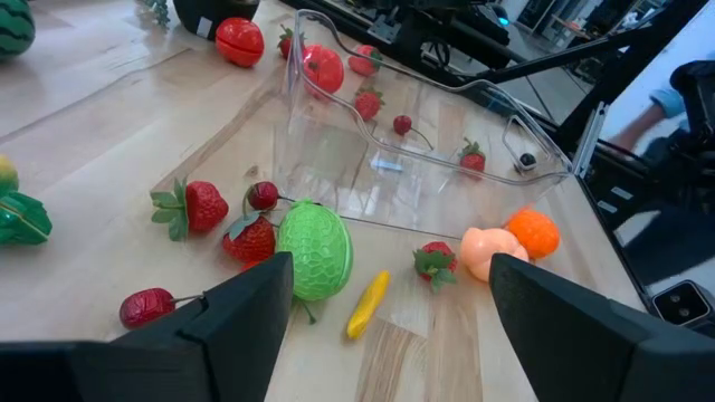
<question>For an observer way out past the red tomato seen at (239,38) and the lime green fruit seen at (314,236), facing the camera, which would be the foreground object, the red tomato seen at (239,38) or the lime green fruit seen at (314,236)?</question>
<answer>The red tomato.</answer>
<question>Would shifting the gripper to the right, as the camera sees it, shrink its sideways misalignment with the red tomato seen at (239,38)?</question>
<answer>No.</answer>
